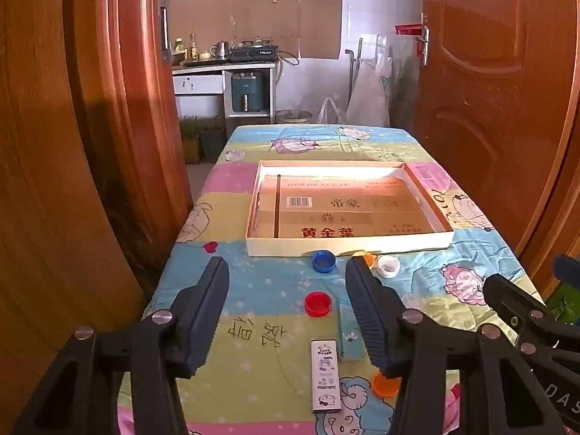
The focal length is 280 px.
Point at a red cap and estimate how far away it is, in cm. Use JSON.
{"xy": [318, 303], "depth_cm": 29.7}
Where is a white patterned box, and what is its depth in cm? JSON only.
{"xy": [326, 377], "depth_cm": 21.4}
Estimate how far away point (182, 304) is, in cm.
8.2
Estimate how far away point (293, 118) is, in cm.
210.6
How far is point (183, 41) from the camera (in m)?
1.999
